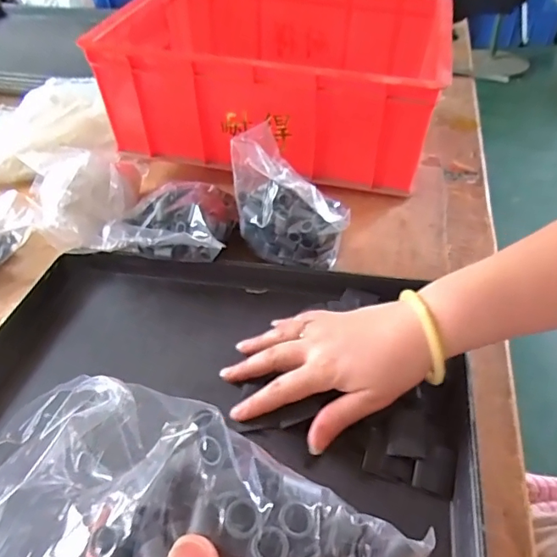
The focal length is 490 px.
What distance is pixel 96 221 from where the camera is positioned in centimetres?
51.7

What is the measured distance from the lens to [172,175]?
634 millimetres

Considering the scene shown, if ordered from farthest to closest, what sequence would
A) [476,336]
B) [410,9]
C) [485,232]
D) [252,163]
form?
[410,9] > [485,232] > [252,163] > [476,336]

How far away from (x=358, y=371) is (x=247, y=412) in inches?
3.56

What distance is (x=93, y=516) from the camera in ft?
0.626

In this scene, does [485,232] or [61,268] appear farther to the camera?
[485,232]

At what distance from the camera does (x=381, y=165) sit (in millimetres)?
563

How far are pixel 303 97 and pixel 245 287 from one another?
215 millimetres

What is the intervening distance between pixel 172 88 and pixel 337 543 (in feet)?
1.686

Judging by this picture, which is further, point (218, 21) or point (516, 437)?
point (218, 21)

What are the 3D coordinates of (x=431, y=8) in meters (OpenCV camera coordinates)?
(0.220, -0.387, 0.693)

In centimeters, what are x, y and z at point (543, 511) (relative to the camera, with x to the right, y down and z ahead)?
(23.8, 21.0, 43.4)

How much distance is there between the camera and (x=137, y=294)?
0.494 meters

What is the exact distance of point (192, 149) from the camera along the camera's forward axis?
609 millimetres

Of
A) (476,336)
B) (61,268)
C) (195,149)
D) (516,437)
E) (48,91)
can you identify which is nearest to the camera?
(476,336)

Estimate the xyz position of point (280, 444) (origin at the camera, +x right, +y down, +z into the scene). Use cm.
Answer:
(0.2, 12.2, 36.0)

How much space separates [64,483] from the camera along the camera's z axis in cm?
20.9

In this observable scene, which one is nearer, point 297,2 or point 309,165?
point 309,165

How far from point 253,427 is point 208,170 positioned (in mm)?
359

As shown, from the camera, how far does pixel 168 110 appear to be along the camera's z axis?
0.583 meters

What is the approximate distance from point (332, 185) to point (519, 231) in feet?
4.558

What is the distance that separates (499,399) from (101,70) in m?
0.534

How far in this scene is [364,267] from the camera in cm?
49.8
